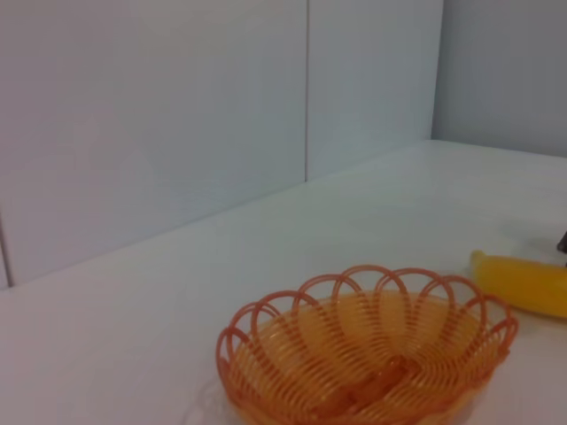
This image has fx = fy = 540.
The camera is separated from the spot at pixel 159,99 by 50.3 centimeters.
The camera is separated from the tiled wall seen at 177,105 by 52.1 centimeters.
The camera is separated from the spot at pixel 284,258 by 49.4 centimeters.
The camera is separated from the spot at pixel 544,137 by 85.5 centimeters.
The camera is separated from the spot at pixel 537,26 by 81.9 centimeters.
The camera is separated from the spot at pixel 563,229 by 55.5 centimeters.
